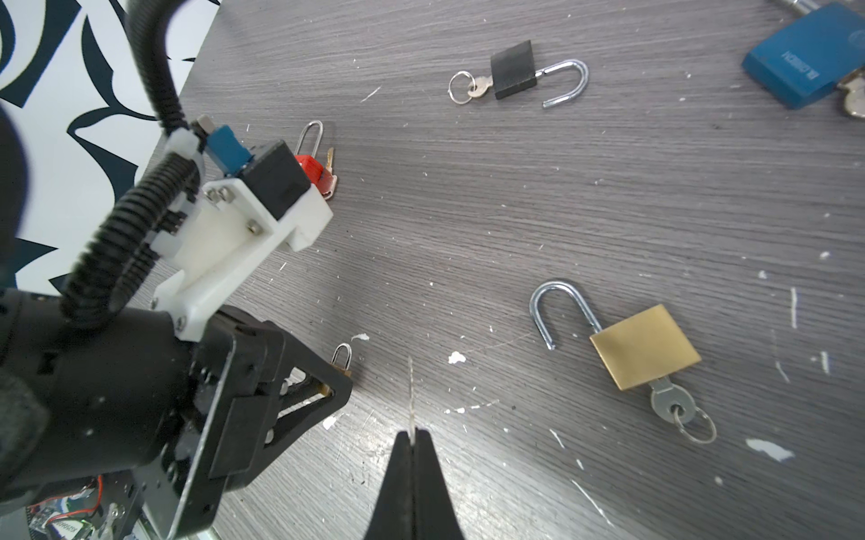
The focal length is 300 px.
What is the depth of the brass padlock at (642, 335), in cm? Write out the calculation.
Physical size: about 4.1 cm
Edge pixels: (614, 380), (663, 305)
Size in the image = sqrt((663 - 614)^2 + (380 - 305)^2) = 90 px
Depth = focal length * physical size / size in the image = 300 * 4.1 / 90 = 13.7 cm
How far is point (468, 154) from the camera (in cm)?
22.6
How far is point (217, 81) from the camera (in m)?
0.457
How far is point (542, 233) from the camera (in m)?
0.187
